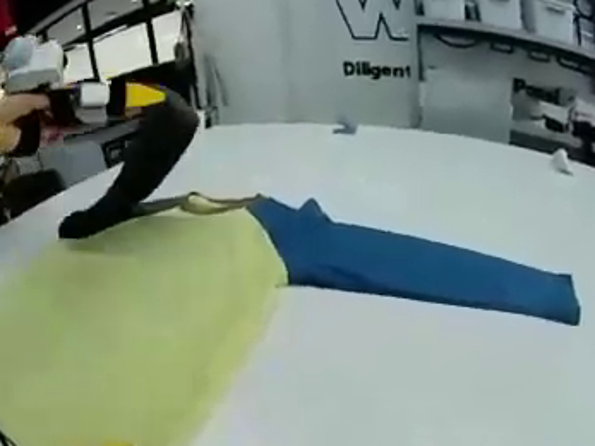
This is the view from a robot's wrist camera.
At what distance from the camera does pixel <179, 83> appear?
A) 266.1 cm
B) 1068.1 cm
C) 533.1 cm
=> A)
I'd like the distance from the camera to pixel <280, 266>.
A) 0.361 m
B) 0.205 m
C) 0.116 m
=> A)
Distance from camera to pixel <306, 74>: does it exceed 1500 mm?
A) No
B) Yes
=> B)
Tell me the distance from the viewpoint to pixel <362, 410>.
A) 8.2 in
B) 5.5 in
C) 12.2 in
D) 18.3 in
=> A)
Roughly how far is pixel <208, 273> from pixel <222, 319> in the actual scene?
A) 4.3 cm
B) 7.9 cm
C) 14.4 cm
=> B)
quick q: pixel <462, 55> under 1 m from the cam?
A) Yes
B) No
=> B)
